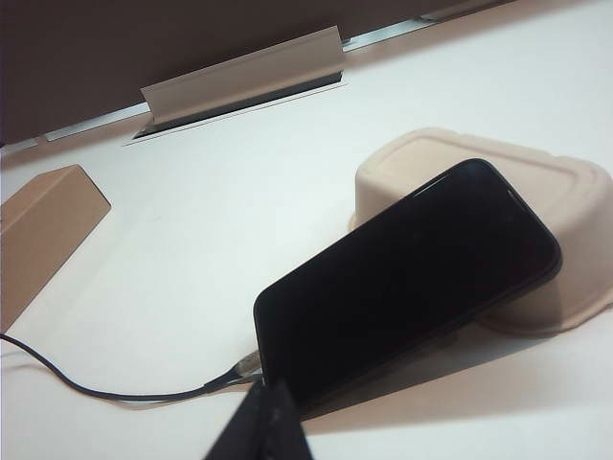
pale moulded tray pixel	(564, 206)
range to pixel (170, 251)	16.5 inches.
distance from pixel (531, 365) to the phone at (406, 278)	2.9 inches.
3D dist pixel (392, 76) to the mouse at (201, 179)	Not in view.
